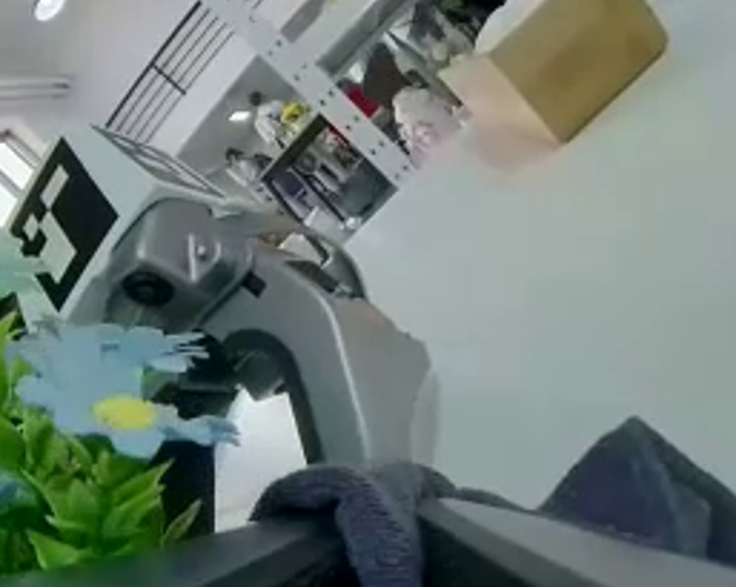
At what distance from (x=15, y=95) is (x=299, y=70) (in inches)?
301.84

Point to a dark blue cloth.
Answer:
[399, 574]

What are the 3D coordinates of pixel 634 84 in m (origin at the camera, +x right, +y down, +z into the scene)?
(0.185, -0.148, 0.255)

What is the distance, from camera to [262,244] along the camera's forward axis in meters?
0.17

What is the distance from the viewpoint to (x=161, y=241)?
0.500 ft

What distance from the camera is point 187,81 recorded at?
672.1cm

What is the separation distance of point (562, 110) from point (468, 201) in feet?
0.39

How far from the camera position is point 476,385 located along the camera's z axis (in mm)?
201

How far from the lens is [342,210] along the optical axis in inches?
137.51

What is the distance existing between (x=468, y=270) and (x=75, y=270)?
224 mm

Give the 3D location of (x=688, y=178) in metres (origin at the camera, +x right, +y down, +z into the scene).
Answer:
(0.147, -0.053, 0.166)

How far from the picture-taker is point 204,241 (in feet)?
0.52

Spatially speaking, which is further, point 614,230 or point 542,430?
point 614,230

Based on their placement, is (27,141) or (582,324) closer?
(582,324)

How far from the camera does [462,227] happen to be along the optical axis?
34.0 cm

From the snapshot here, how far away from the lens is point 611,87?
0.26 m

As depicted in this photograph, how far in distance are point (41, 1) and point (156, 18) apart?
1.80 m
